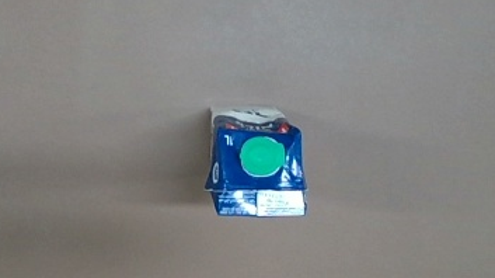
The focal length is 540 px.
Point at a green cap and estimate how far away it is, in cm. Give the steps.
Location: (262, 155)
Endpoints: (240, 156), (285, 156)
Span in pixels = 285 - 240 = 45 px
Physical span ≈ 3.6 cm
Depth = focal length × physical span / span in pixels = 540 × 3.6 / 45 = 43.2 cm
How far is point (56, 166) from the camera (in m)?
0.63
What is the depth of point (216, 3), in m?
0.62
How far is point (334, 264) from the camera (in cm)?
65.0
